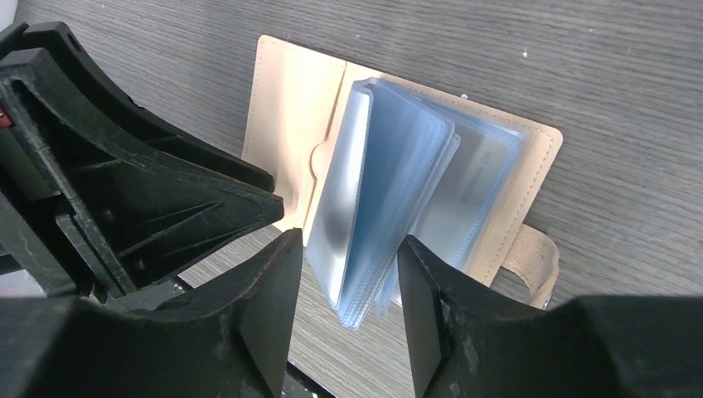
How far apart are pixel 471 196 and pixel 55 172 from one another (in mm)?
159

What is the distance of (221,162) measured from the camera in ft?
0.627

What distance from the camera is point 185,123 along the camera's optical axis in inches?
9.83

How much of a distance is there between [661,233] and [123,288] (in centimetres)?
21.7

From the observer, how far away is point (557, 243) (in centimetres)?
14.8

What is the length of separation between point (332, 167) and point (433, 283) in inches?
2.85

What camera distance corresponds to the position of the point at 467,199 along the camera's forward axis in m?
0.162

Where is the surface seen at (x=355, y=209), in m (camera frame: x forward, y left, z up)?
(0.137, -0.001, -0.003)

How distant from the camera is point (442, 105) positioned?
0.529 feet

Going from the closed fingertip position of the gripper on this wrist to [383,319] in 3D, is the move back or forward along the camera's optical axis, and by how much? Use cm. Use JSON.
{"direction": "forward", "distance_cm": 4.8}

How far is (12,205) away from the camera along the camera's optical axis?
0.118 meters

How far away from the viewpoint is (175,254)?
0.172 metres

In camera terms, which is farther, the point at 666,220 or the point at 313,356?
the point at 313,356

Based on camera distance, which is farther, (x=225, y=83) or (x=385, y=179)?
(x=225, y=83)

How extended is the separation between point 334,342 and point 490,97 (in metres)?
0.161

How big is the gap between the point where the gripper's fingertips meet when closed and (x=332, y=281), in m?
0.019

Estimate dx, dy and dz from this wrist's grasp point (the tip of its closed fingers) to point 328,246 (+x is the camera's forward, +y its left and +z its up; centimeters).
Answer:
(0.3, 0.7, -0.3)

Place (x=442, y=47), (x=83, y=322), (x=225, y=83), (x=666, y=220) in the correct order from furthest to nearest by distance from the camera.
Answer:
(x=225, y=83) → (x=442, y=47) → (x=666, y=220) → (x=83, y=322)

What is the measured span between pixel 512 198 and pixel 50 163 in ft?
0.566

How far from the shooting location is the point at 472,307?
0.073 meters

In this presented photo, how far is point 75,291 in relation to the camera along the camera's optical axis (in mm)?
142

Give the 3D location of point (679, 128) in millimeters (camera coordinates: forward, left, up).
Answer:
(124, -114, 25)

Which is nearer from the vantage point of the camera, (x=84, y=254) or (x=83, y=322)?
(x=83, y=322)

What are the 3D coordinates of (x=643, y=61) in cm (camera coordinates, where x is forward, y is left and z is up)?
(12.5, -10.3, 4.9)

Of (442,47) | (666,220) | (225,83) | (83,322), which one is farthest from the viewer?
(225,83)

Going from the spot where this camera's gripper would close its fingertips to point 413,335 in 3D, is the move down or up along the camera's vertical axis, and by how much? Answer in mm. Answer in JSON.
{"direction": "down", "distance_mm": 20}

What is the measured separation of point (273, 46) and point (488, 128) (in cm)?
12.6
